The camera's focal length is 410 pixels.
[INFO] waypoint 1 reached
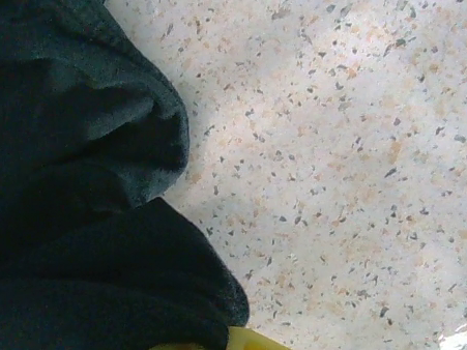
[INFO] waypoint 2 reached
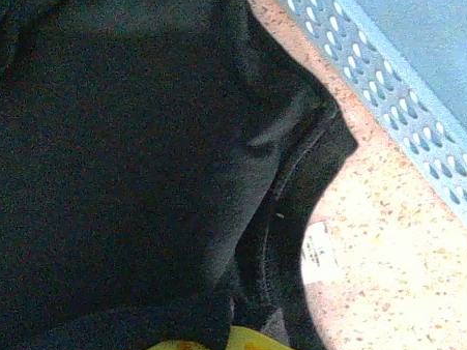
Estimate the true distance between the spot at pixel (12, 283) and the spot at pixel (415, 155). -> 229 mm
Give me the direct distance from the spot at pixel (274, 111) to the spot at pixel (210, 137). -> 37 mm
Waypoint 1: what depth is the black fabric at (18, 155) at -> 180 mm
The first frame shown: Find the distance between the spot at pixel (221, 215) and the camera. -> 166 mm
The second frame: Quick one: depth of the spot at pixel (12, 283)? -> 224 mm
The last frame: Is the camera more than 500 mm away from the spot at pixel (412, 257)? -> no
